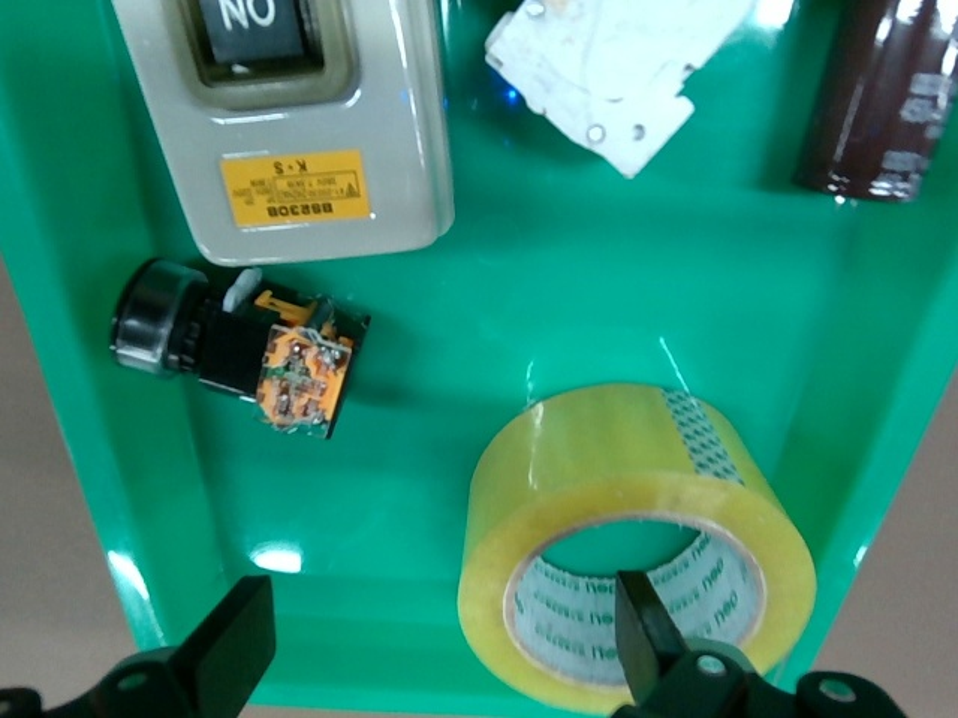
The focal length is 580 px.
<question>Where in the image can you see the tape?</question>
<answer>column 635, row 546</answer>
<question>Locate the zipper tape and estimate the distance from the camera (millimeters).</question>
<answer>no zipper tape visible</answer>
